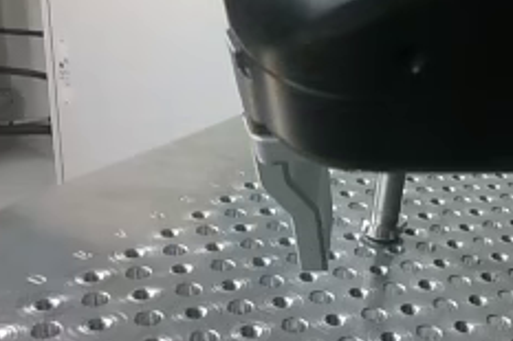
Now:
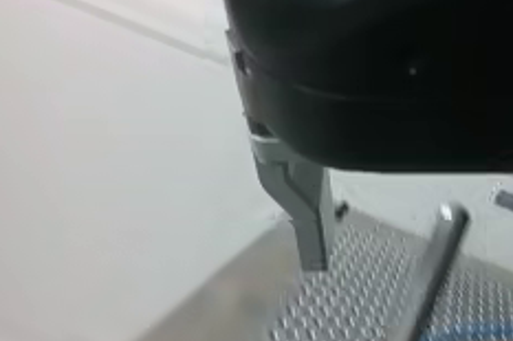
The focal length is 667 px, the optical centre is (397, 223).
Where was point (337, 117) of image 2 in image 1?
on the gripper
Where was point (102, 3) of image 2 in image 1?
out of view
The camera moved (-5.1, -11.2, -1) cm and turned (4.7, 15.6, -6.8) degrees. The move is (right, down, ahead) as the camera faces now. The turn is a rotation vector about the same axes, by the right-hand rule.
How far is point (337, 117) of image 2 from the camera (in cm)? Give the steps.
Same point in image 1: it moves with the camera, so can't triangulate
Estimated depth ≈ 8.7 cm
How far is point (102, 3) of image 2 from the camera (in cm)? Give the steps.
Same point in image 1: out of view, so can't triangulate
Estimated depth ≈ 123.7 cm
